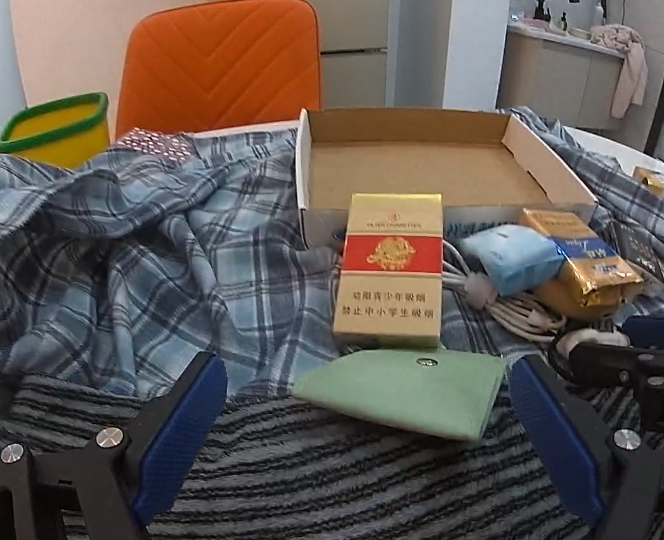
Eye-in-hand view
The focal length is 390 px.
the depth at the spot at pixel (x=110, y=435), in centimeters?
7.3 cm
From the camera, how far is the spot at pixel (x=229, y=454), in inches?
5.2 in
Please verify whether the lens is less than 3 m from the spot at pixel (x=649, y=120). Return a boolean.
true
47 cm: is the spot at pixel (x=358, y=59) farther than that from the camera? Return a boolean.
true
